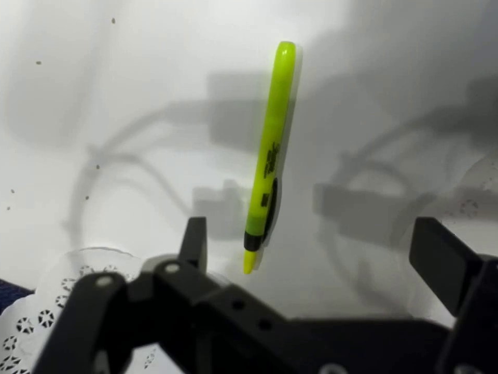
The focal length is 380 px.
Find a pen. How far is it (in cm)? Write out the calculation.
Position in the image: (267, 152)
Edge pixels: (250, 273), (290, 42)
Size in pixels = √((290 − 250)² + (273 − 42)²) = 234 px
Physical size ≈ 15.1 cm
Distance = focal length × physical size ÷ size in pixels = 380 × 15.1 ÷ 234 = 24.5 cm
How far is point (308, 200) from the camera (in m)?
0.25
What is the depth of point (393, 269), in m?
0.26
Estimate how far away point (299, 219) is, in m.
0.26
